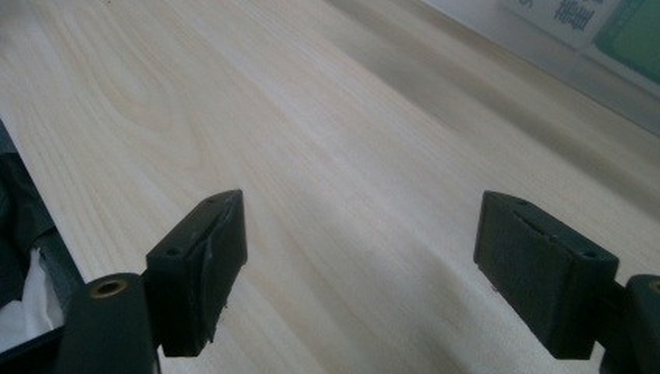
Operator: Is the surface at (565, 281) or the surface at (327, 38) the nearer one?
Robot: the surface at (565, 281)
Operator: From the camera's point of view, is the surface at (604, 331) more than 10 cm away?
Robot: Nope
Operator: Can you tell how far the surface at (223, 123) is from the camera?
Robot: Looks like 16.5 cm.
